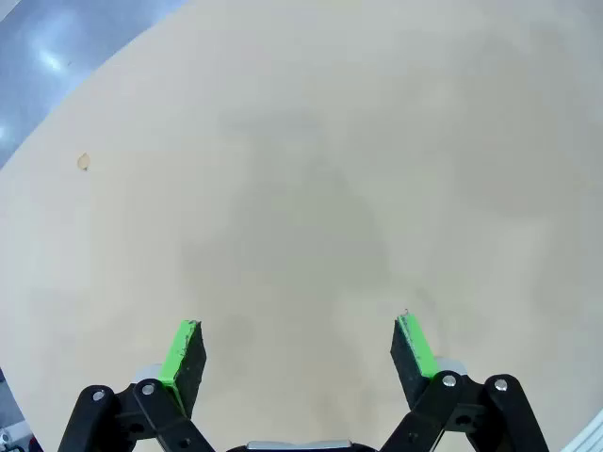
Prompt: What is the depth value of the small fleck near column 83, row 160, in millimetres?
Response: Approximately 289 mm.

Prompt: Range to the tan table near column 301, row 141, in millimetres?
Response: It's about 267 mm away.

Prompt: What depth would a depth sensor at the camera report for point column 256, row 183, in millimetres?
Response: That's 266 mm.

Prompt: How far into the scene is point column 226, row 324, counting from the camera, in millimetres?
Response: Roughly 254 mm.

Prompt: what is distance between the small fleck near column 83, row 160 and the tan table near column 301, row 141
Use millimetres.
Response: It comes to 219 mm.

